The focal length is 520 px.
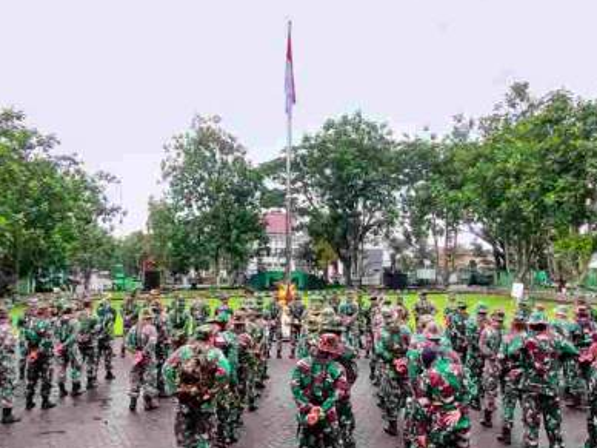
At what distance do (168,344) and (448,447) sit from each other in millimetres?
7787

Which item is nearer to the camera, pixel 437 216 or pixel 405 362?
pixel 405 362

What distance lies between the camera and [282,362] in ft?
52.6

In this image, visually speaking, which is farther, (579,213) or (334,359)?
(579,213)

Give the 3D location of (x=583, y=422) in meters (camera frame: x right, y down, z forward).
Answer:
(5.37, 3.74, 9.41)

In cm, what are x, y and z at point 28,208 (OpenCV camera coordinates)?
(-1729, -90, 3384)

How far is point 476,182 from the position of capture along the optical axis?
125ft

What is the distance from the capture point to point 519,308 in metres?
9.99

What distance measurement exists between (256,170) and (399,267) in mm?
33086

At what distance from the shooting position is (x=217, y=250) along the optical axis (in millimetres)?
46999

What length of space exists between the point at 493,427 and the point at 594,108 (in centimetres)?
2715

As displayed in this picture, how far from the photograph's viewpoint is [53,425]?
9367 millimetres

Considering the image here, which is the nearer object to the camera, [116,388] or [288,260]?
[116,388]

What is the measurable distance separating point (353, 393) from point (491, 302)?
27222mm

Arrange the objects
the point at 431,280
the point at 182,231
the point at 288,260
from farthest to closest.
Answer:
the point at 431,280
the point at 182,231
the point at 288,260

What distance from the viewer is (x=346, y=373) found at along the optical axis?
6302mm

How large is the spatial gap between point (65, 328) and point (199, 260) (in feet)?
124

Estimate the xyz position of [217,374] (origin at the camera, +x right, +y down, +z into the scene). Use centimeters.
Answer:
(-102, 193, 652)

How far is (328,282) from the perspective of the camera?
2300 inches

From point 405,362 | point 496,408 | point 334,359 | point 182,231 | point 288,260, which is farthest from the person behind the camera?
point 182,231

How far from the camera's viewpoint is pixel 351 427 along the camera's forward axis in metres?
6.41

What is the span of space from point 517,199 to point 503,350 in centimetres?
2623

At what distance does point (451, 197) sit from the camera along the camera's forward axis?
41070 mm
